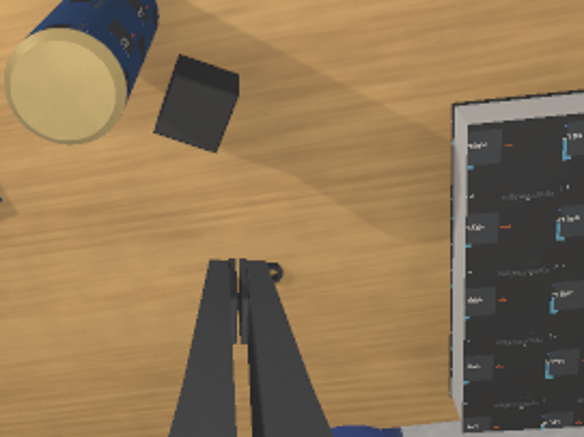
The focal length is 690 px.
how far is it the point at (x=149, y=149) to the block located at (x=197, y=104)
Give it in cm. Reply in plain English.
Answer: Roughly 7.0 centimetres in a straight line.
I want to know how far the point at (x=509, y=227) is from the camera. Give it in cm. Reply in plain English.
Answer: It's about 44.6 centimetres away.
Say how far the point at (x=548, y=145) is from the point at (x=201, y=201). Give it in cm. Reply in plain English.
Answer: Approximately 21.3 centimetres.
Judging from the image, how far is the point at (x=509, y=227) from the can located at (x=82, y=59), in cm? Reply in plain English.
Answer: My estimate is 28.5 centimetres.
Find the distance between the can located at (x=82, y=59) and the camera. Give it in cm. Reply in plain English.
Answer: Looks like 27.2 centimetres.
Depth estimate for the block located at (x=197, y=104), please. Give it in cm. Reply in plain English.
Answer: 38.5 centimetres.
What depth does the camera see the point at (x=201, y=201) at, in cm? Reply in plain English.
Answer: It's roughly 46.3 centimetres from the lens.
